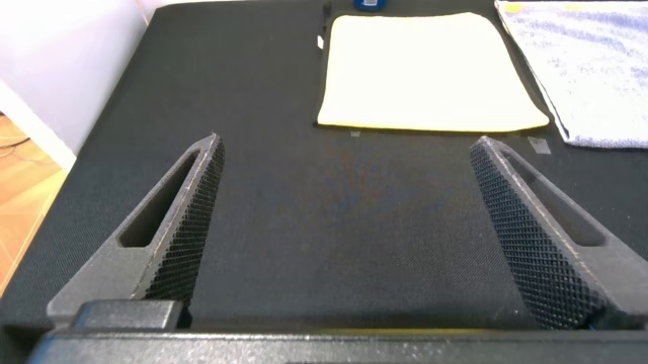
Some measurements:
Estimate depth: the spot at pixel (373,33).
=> 0.589 m
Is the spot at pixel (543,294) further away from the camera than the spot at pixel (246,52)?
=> no
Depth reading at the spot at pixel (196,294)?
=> 0.317 m
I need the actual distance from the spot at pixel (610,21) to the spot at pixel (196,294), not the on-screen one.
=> 0.812 m
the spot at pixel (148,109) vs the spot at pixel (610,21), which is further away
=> the spot at pixel (610,21)
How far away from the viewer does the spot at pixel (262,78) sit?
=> 0.537 m
